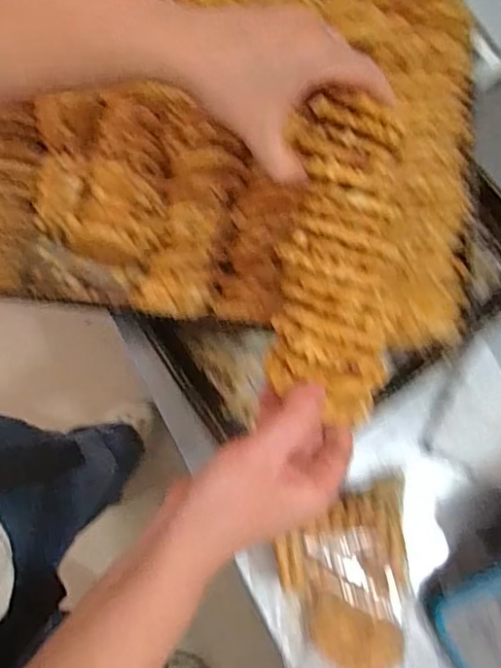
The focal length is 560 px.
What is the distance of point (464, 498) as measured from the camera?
0.578 metres

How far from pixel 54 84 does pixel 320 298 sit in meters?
0.215

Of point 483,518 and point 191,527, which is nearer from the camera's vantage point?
point 191,527

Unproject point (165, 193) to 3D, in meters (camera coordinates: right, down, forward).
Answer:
(-0.082, -0.137, 0.541)

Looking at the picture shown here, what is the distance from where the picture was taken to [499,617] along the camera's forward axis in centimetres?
50.2

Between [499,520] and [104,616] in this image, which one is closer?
[104,616]

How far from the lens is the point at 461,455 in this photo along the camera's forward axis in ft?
1.924

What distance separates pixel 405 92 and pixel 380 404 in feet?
0.995

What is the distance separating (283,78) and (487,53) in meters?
0.476

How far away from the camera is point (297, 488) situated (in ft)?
1.091

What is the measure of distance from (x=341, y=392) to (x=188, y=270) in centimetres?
22.3

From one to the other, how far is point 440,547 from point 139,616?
14.07 inches

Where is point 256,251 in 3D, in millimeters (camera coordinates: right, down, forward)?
(6, -79, 527)

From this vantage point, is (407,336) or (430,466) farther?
(430,466)

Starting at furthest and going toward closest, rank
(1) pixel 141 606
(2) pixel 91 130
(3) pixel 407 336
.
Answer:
(2) pixel 91 130 → (3) pixel 407 336 → (1) pixel 141 606

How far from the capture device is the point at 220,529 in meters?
0.324

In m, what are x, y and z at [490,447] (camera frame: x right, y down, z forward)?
(0.247, 0.115, 0.582)

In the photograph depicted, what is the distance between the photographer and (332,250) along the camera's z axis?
0.366m

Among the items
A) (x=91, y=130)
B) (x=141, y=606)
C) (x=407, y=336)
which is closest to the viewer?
(x=141, y=606)

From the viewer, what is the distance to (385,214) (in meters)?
0.377

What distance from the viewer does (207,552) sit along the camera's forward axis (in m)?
0.324

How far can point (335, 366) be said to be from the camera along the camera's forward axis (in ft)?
1.150

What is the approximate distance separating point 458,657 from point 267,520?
0.320m
